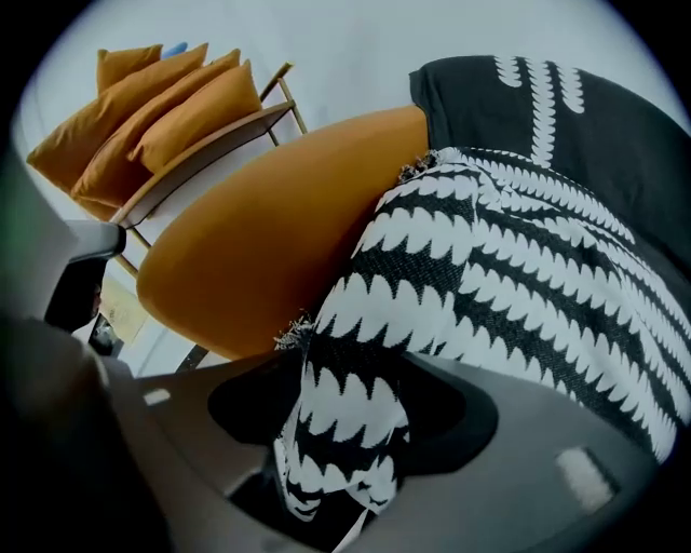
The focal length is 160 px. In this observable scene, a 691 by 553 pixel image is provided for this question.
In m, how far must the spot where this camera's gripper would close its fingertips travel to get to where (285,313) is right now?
0.096

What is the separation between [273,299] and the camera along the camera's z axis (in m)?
0.162

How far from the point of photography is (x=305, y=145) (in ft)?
0.498

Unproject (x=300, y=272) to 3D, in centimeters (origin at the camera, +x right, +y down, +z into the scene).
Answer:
(-5.3, 0.0, 17.4)

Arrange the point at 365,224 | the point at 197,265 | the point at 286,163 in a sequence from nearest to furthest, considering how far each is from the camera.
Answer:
1. the point at 197,265
2. the point at 286,163
3. the point at 365,224

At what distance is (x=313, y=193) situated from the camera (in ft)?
0.515

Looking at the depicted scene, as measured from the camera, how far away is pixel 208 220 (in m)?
0.109

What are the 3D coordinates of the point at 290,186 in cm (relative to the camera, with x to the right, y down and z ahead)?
(-5.6, -8.3, 14.0)

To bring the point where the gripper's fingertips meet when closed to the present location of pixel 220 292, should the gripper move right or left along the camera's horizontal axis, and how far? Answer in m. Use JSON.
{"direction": "left", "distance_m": 0.109}

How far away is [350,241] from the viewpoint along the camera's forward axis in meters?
0.208

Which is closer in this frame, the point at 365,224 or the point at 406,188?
the point at 406,188

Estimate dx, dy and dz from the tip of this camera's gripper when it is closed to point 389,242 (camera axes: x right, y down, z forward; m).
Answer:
(0.037, -0.076, 0.012)

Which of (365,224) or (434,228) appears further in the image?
(365,224)

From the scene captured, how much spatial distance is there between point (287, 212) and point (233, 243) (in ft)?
0.188

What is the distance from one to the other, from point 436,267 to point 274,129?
33.26 inches

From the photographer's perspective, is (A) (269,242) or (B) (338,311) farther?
(A) (269,242)

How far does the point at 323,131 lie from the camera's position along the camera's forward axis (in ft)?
0.556

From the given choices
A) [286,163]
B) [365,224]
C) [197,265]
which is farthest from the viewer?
[365,224]

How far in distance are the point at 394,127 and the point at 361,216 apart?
165 mm

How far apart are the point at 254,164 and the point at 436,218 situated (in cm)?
18.5

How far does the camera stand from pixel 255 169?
13.5 cm

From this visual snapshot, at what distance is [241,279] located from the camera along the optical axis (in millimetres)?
135

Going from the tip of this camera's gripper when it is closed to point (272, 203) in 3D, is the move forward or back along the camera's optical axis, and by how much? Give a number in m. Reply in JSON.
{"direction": "forward", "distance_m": 0.028}

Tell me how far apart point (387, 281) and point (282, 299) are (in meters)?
0.118

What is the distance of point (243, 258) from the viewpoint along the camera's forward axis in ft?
0.431

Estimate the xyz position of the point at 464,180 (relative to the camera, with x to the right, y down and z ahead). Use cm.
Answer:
(11.7, -9.3, 13.1)

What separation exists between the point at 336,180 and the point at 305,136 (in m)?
0.077
